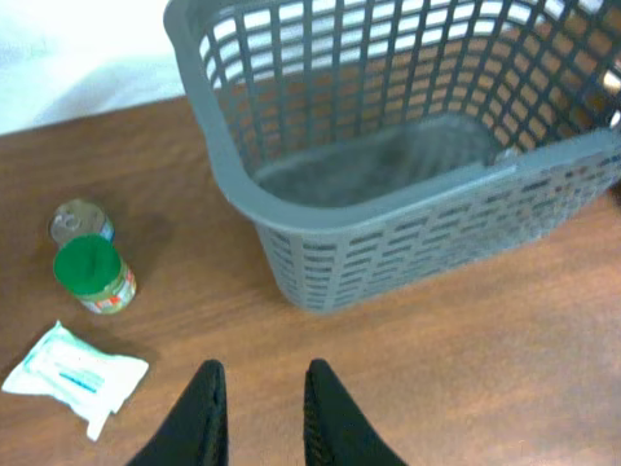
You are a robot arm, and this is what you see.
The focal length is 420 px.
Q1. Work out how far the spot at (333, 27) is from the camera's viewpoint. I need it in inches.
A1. 17.9

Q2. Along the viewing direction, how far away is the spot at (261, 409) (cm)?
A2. 44.4

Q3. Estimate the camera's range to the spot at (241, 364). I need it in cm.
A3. 46.8

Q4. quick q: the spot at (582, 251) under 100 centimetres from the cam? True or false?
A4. true

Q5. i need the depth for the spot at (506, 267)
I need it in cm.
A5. 54.2

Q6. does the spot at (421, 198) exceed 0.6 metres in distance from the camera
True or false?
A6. false

